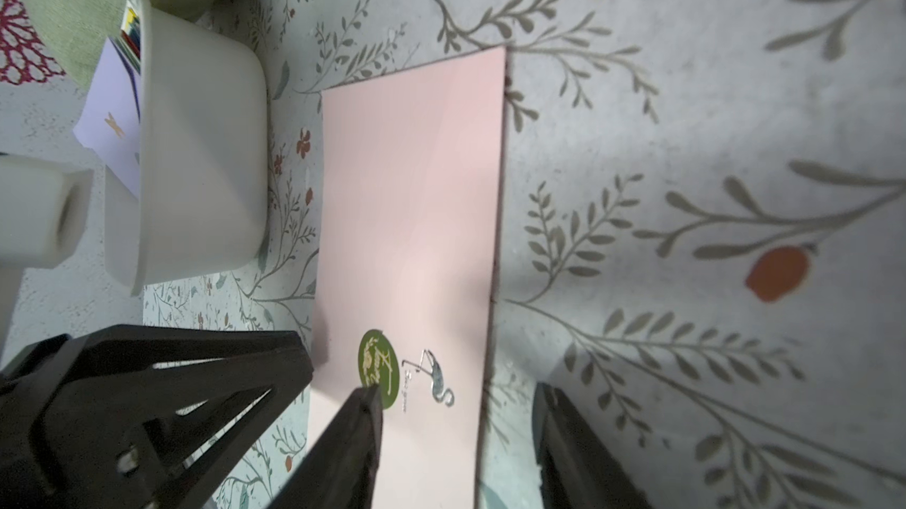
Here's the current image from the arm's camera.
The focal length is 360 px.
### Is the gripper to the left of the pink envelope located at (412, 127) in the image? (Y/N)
N

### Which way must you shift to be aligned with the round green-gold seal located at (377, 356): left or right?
Left

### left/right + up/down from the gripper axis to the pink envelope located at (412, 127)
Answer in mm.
Left: 18 millimetres / up: 52 millimetres

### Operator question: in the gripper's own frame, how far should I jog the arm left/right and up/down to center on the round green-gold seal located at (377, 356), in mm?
Left: 34 millimetres / down: 32 millimetres

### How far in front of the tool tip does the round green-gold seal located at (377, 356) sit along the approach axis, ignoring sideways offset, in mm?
About 46 millimetres

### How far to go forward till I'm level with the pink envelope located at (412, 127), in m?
About 0.074 metres

